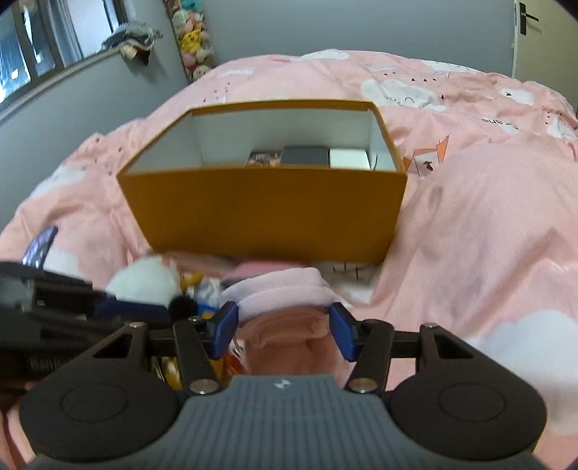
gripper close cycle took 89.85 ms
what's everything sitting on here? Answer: a bed with rumpled bedding
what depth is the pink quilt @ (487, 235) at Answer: Somewhere near 17.3 cm.
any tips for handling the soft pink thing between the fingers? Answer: Grip it gently, since it looks soft and will squash easily.
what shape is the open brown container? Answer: It's a rectangular box with an open top.
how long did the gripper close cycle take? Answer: It took 89.85 ms.
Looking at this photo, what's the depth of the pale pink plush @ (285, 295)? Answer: Approximately 13.7 cm.
